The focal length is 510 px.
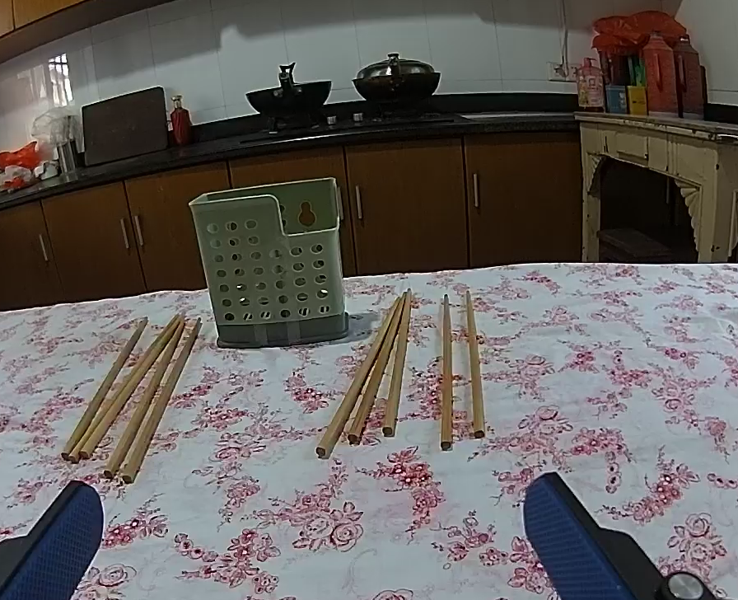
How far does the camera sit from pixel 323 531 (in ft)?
0.839

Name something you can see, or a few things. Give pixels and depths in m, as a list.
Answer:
- pale green perforated utensil holder (275, 273): 0.451 m

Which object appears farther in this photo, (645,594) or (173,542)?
(173,542)

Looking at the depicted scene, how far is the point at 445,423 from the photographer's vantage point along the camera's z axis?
1.103ft

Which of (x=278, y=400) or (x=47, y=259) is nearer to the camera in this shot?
(x=278, y=400)

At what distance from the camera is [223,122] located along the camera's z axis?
2.048 metres

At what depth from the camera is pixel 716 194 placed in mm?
804

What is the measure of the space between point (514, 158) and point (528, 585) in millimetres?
1538

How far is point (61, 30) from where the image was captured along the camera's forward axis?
1.743 meters

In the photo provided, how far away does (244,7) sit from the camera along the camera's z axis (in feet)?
6.158

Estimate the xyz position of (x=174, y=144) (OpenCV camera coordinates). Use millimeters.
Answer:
(-839, -698, 2051)

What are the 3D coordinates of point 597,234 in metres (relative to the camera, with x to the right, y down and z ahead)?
(0.704, -0.208, 1.445)

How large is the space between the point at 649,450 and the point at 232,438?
0.288 metres

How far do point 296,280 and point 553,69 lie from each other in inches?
79.59

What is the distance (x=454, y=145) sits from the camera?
1558 millimetres

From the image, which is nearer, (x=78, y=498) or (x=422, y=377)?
(x=78, y=498)

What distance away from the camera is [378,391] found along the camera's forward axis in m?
0.388

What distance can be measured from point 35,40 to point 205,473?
2.417 metres
